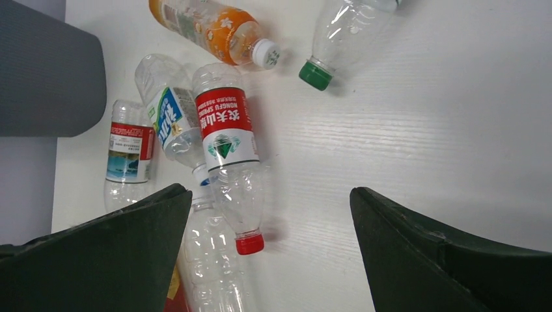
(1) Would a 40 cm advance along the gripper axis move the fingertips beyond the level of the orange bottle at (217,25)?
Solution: yep
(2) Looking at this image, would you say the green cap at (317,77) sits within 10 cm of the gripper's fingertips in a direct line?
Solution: nope
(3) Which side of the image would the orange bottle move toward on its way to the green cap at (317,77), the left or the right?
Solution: right
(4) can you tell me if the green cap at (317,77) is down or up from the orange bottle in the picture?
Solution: down
